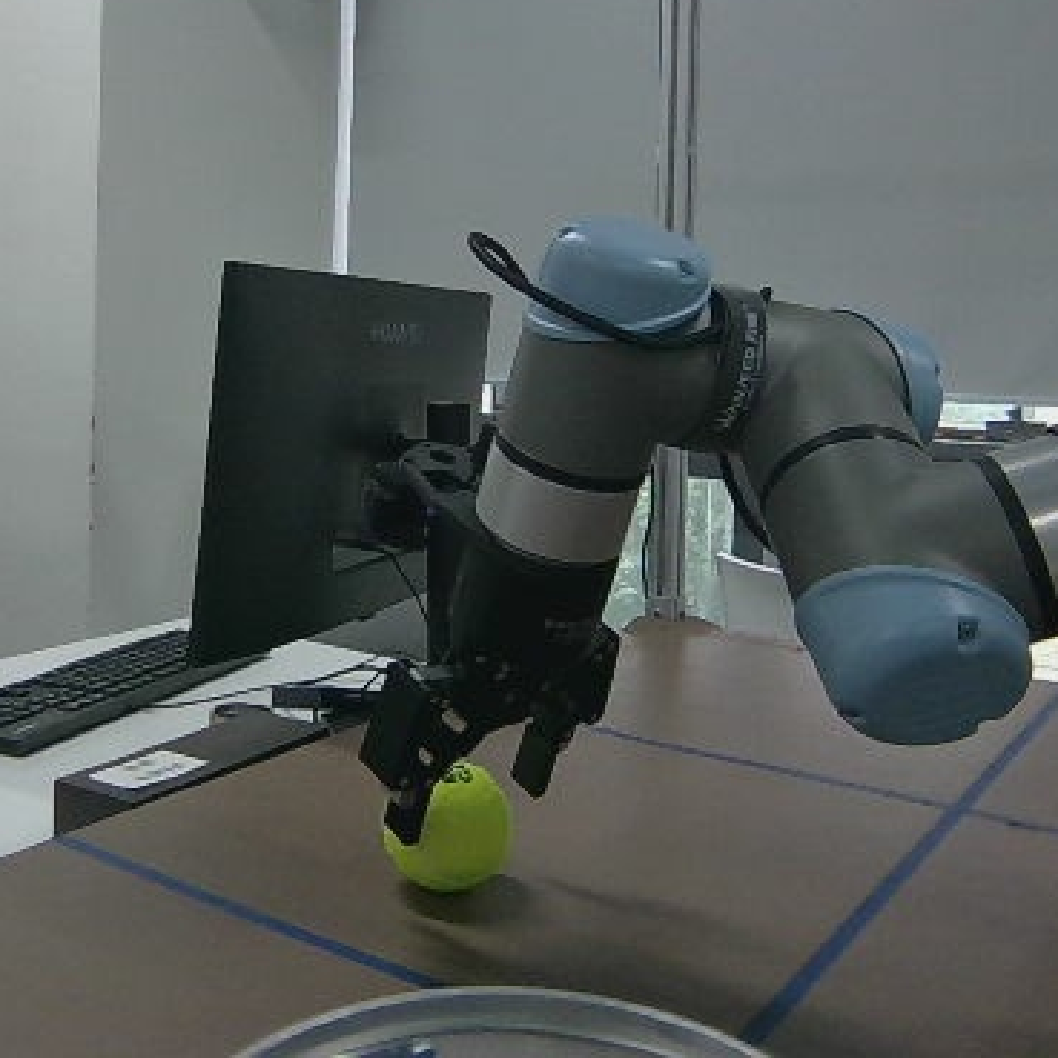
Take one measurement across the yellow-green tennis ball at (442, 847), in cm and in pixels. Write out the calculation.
True span ≈ 6.6 cm
Edges: (408, 879), (503, 792)
Span in the image = √((503 - 408)² + (879 - 792)²) = 129 px
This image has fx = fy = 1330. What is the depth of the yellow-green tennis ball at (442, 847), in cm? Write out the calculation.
Depth = focal length · true span / span in the image = 1330 · 6.6 / 129 = 68.0 cm
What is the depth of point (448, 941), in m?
0.65
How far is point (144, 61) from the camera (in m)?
2.50
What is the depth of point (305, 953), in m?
0.63
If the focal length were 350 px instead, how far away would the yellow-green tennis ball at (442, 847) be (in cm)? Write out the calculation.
Depth = focal length · true span / span in the image = 350 · 6.6 / 129 = 17.9 cm
